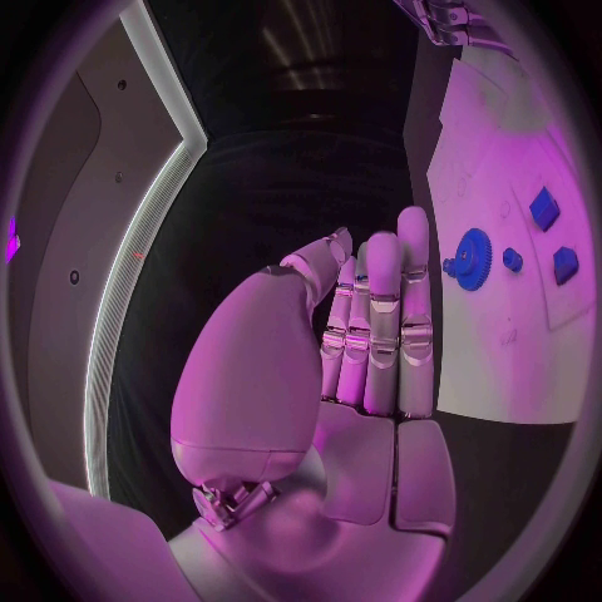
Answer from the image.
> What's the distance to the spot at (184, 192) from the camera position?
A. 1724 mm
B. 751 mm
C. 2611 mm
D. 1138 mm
D
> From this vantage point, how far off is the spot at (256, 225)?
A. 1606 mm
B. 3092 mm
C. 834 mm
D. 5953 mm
C
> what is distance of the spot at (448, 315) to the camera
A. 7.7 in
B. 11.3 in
A
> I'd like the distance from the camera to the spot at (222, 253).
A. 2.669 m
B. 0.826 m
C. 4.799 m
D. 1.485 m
B
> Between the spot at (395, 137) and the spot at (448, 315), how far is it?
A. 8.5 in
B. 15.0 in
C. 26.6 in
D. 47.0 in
D
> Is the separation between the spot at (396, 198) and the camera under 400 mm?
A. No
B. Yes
A
